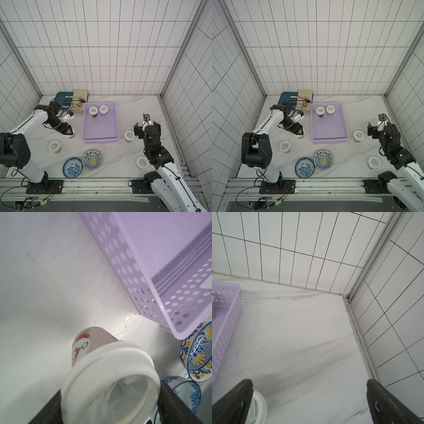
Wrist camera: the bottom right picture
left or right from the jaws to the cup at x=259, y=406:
left
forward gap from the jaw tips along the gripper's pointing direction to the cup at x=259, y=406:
5 cm
